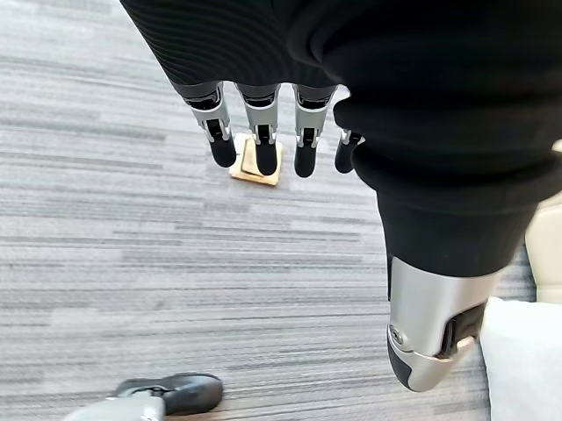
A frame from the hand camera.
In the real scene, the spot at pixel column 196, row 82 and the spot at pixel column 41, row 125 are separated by 68.7 centimeters, point to point.
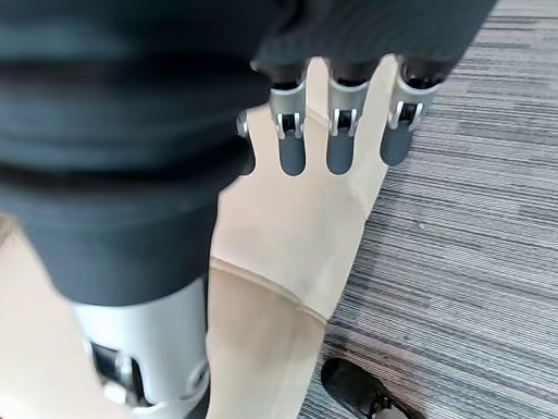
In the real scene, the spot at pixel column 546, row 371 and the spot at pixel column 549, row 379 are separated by 1.1 centimeters, point to point.
